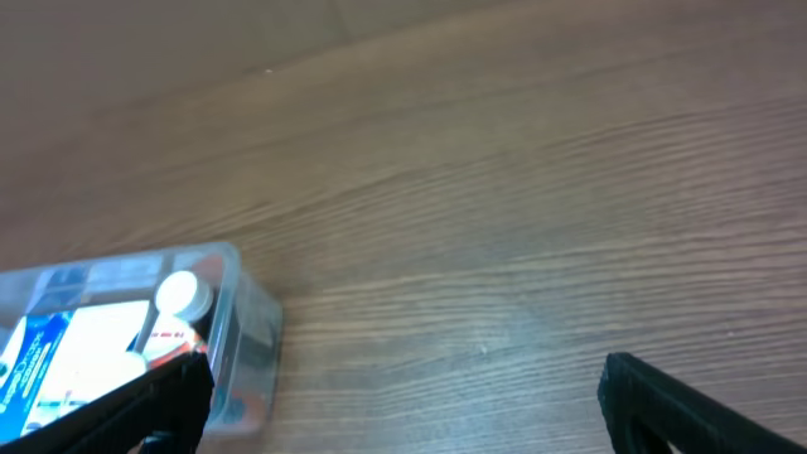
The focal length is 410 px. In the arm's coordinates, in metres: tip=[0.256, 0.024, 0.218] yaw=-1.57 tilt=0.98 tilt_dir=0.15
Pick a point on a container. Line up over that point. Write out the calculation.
Container: at (102, 288)
Where the gripper would land: (474, 438)
Offset right in the image ≈ -0.319 m
Offset up in the image ≈ 0.120 m
Image right, in the arm's axes = (cos(yaw), sin(yaw)) = (cos(-1.57), sin(-1.57)) = (0.001, -1.000)
Image up, in the arm's axes = (-sin(yaw), cos(yaw)) = (1.000, 0.001)
Move = offset right · image right + offset up · image up = -0.319 · (0.001, -1.000) + 0.120 · (1.000, 0.001) = (0.120, 0.319) m
New position = tip + move = (0.256, 0.024) + (0.120, 0.319) = (0.376, 0.343) m
Length of the move = √(0.120² + 0.319²) = 0.341 m
Lined up before moving (within 0.02 m)? 0.341 ≥ 0.02, so no
